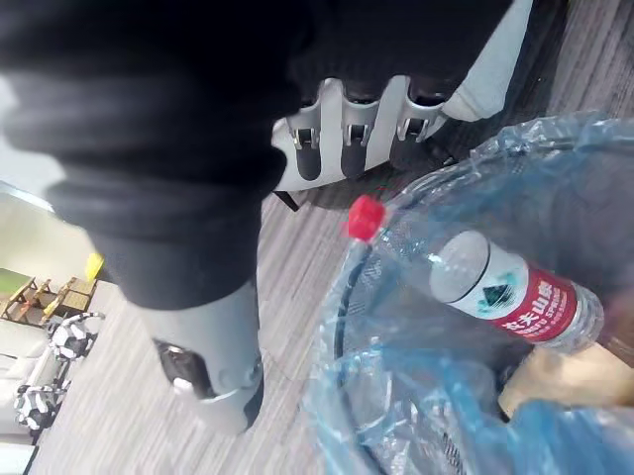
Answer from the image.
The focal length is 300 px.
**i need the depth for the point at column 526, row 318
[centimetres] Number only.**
18.7

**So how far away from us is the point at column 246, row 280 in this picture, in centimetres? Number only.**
6.5

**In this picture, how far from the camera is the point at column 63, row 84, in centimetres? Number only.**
3.6

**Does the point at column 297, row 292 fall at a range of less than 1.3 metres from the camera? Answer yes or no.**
yes

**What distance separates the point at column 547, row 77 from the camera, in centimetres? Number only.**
49.5

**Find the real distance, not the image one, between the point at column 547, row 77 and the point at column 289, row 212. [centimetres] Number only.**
76.3

